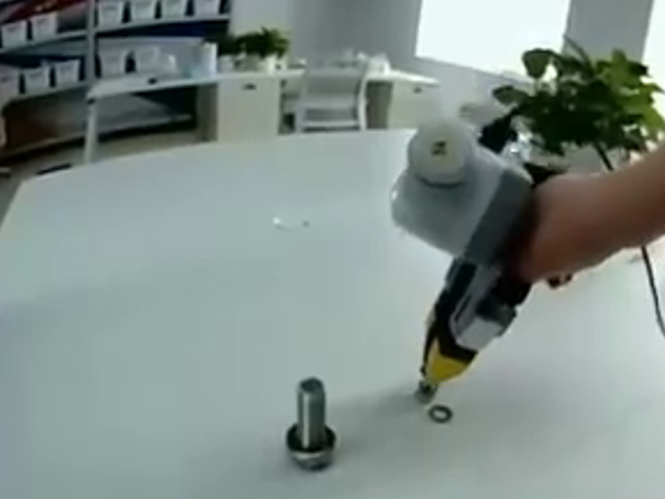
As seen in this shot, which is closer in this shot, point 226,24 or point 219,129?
point 219,129

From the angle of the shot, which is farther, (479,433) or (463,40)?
(463,40)

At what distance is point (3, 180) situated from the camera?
12.487 ft

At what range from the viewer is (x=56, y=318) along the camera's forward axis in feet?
1.597

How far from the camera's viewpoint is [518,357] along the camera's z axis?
0.451 metres

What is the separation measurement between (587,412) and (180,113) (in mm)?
5173

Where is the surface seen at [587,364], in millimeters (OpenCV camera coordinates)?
(265, 111, 446)

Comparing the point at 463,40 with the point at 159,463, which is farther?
the point at 463,40

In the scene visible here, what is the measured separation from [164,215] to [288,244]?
0.778 feet

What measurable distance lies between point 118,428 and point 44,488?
8.2 cm

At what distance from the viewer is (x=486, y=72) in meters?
3.931

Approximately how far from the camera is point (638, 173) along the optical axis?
0.800ft

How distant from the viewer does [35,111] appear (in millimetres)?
4364

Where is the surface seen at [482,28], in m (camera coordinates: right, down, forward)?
(1.239, -2.041, 3.910)

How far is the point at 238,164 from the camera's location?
99.7 cm

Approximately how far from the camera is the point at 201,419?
36.5 centimetres

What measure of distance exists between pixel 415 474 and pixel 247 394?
157 millimetres

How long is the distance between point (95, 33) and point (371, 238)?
202.68 inches

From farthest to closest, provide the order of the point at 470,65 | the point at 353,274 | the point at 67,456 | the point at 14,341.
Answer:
1. the point at 470,65
2. the point at 353,274
3. the point at 14,341
4. the point at 67,456

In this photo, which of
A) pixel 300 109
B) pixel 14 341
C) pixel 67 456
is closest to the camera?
pixel 67 456

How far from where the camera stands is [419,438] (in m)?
0.353

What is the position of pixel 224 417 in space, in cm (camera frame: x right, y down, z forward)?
(-8.9, 13.1, 36.7)

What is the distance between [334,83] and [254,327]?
3.102 metres
